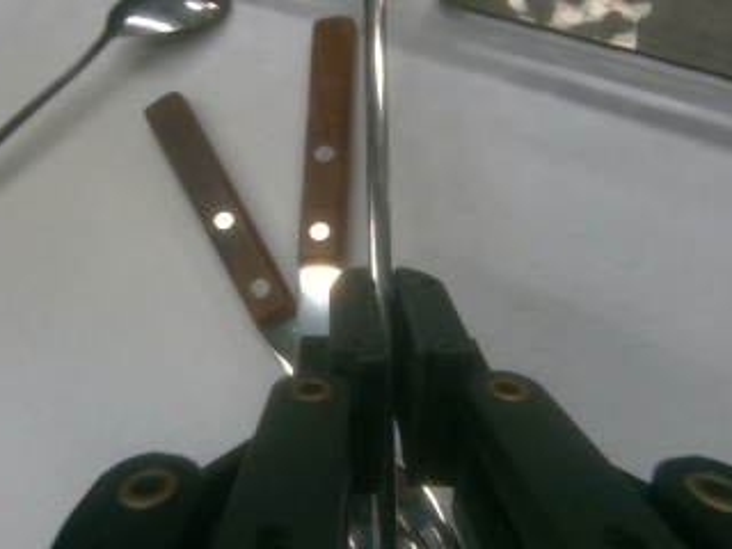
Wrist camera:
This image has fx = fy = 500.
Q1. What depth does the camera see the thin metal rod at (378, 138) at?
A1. 16.2 cm

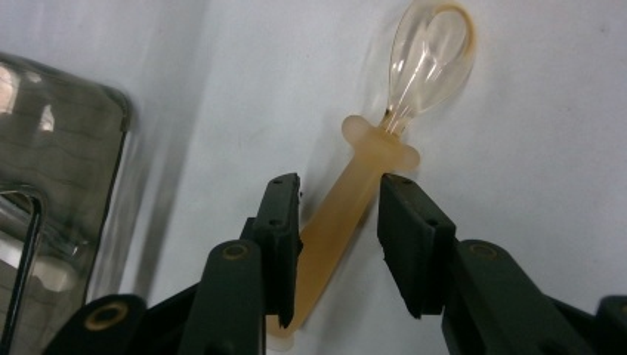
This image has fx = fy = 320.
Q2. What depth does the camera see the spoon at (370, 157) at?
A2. 8.9 cm

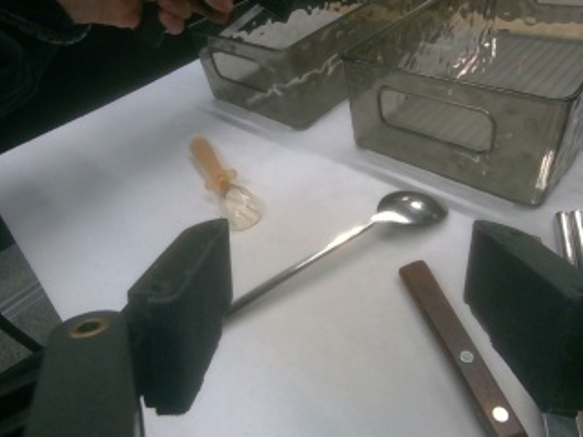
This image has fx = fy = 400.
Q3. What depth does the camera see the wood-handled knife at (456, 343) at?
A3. 18.2 cm

